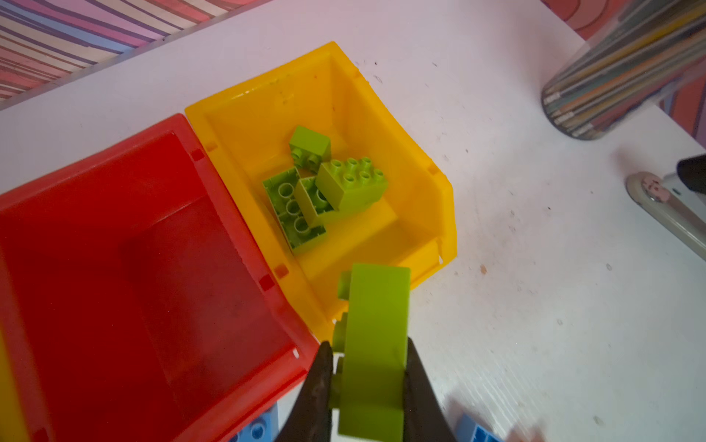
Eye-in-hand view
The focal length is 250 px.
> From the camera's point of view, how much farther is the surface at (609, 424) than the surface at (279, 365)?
0.044 metres
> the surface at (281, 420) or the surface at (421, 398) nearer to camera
The surface at (421, 398)
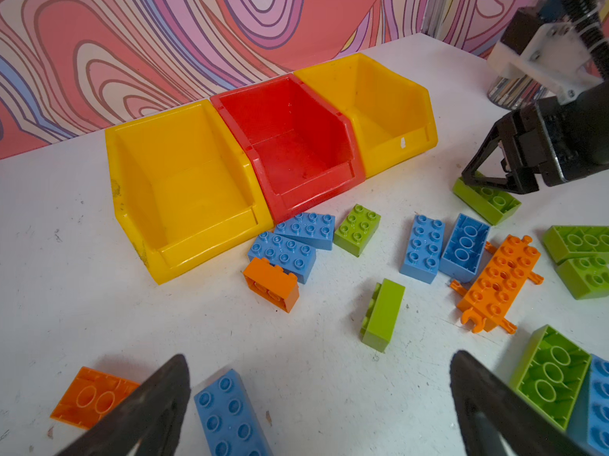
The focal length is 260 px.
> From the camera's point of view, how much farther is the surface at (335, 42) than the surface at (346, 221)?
0.318 metres
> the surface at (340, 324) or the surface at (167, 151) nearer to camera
The surface at (340, 324)
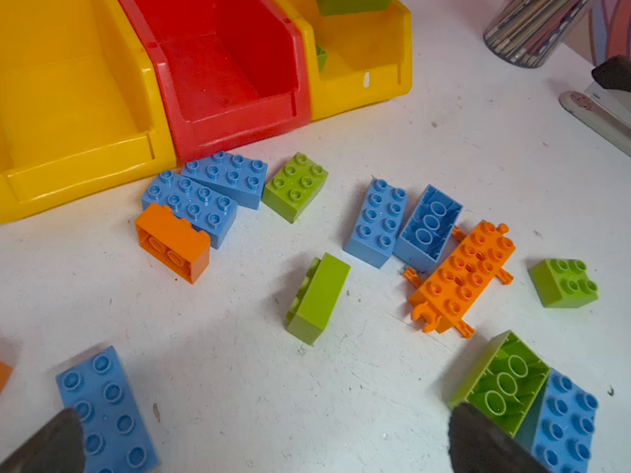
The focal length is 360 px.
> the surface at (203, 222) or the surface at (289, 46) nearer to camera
The surface at (203, 222)
